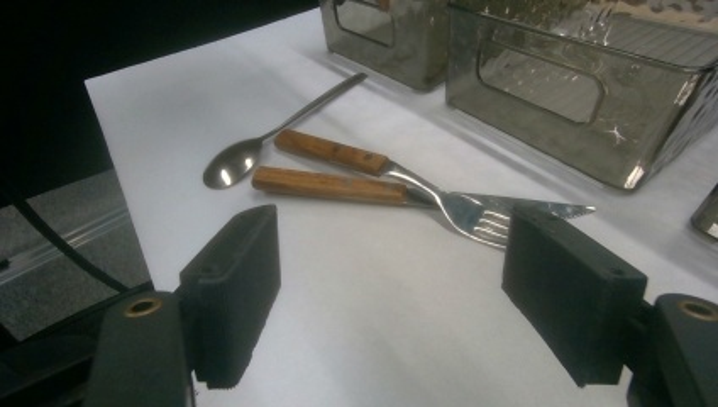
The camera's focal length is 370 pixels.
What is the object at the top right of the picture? It is a see-through, grey-tinted plastic bin.
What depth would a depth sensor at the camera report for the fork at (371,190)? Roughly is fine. ~222 mm.
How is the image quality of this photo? The photo is a bit soft and grainy, with fairly dim lighting.
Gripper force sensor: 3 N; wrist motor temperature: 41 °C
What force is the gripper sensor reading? The gripper force sensor reads 3 N.
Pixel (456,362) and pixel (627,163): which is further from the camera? Pixel (627,163).
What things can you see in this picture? There is a spoon, a fork and a knife with wooden handles, some clear grey-tinted bins, a white table surface and two dark gripper fingers.
